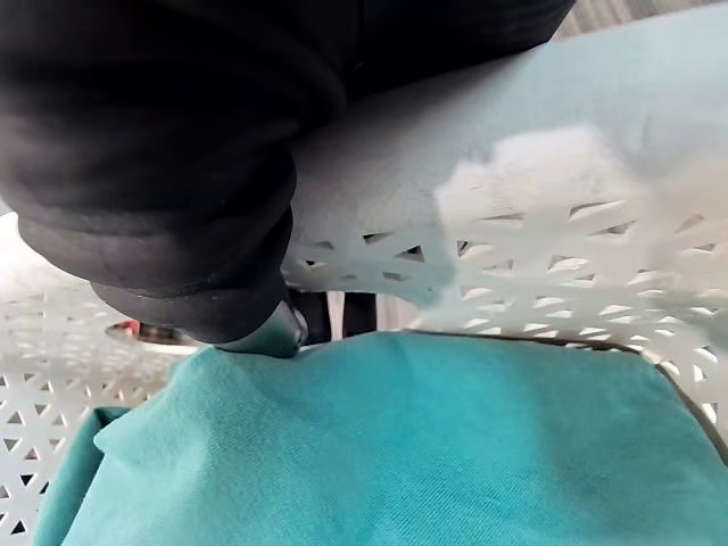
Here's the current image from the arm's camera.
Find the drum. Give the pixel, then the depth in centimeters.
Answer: I don't see the drum anywhere in the frame.
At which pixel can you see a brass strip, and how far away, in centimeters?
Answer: I don't see the brass strip anywhere in the frame.
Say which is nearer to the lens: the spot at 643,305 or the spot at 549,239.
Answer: the spot at 549,239
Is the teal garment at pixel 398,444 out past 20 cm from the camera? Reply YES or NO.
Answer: NO
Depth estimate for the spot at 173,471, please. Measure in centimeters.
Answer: approx. 8.3 cm
